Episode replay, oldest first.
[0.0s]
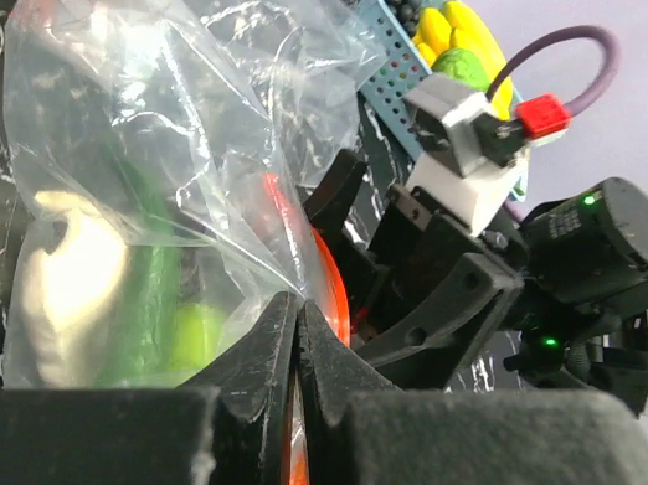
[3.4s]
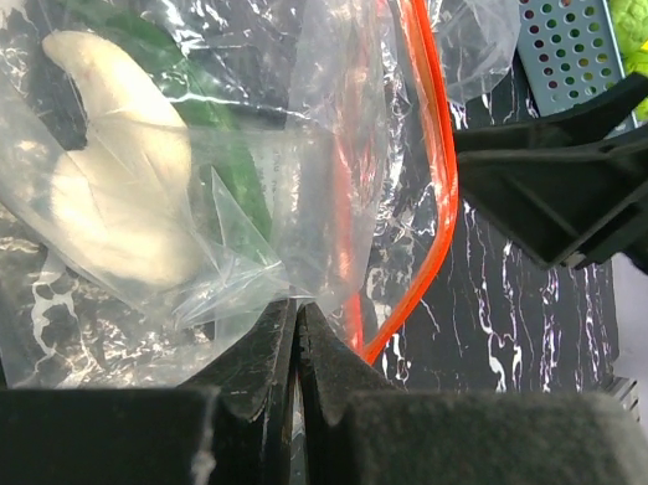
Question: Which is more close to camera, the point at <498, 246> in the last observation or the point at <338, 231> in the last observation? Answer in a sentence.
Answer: I'd say the point at <338, 231> in the last observation.

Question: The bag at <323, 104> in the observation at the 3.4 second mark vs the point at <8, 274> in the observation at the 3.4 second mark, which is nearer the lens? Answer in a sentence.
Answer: The point at <8, 274> in the observation at the 3.4 second mark is nearer.

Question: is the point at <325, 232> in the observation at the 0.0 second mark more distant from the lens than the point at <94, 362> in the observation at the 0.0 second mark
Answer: Yes

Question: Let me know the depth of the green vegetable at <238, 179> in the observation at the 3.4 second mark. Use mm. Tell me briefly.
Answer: About 200 millimetres.

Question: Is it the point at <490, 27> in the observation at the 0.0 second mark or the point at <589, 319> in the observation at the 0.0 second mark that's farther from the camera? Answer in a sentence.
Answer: That's the point at <490, 27> in the observation at the 0.0 second mark.

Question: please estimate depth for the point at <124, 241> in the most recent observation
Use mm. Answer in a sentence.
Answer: I'd estimate 182 millimetres.

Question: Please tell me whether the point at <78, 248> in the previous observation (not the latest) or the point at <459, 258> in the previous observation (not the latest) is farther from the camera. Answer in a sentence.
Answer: It would be the point at <459, 258> in the previous observation (not the latest).

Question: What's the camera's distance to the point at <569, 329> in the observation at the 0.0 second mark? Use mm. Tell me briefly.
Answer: 304 millimetres or so.

